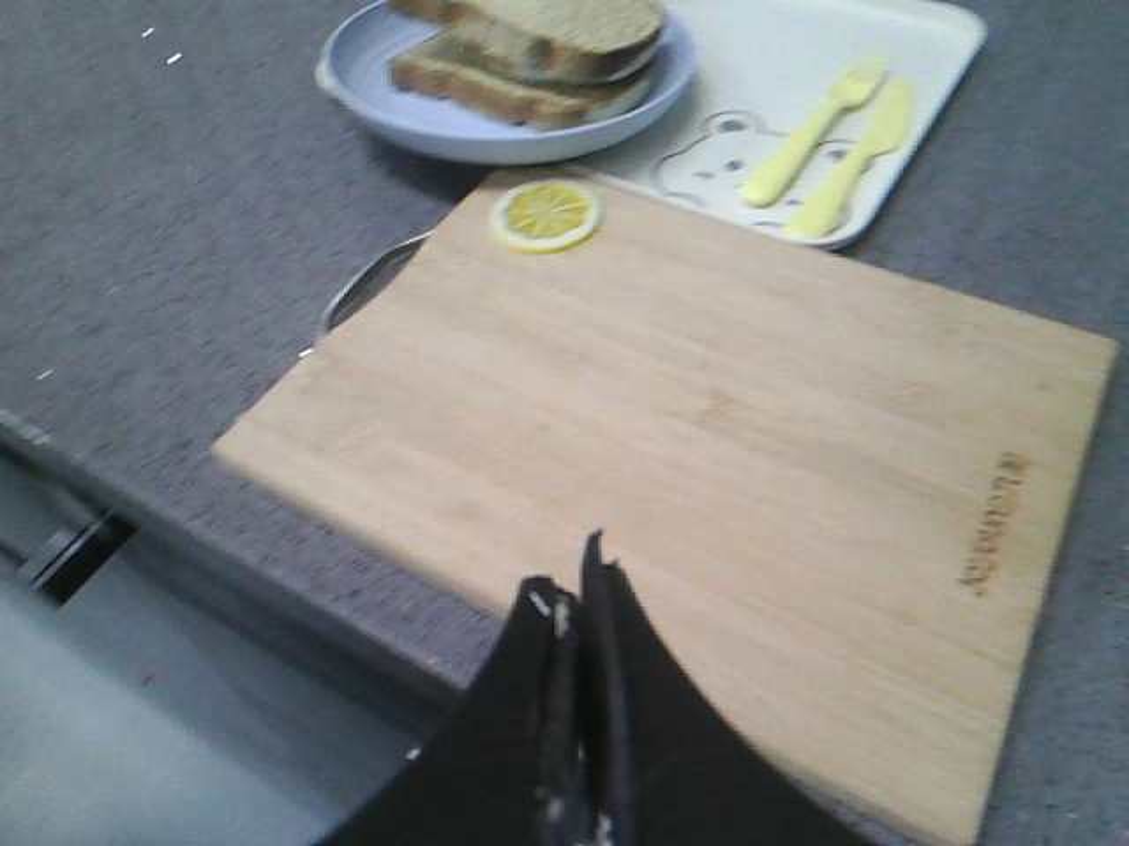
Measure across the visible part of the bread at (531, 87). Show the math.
Real size: about 15.1 cm
Edge pixels: (392, 62), (631, 105)
Size in pixels = sqrt((631 - 392)^2 + (105 - 62)^2) = 243 px
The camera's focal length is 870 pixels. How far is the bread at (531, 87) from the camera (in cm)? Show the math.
Distance = focal length * real size / size in pixels = 870 * 15.1 / 243 = 54.1 cm
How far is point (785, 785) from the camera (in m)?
0.068
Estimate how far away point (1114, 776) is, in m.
0.293
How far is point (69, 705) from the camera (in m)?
1.206
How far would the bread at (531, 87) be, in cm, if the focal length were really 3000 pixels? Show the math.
Distance = focal length * real size / size in pixels = 3000 * 15.1 / 243 = 186.4 cm
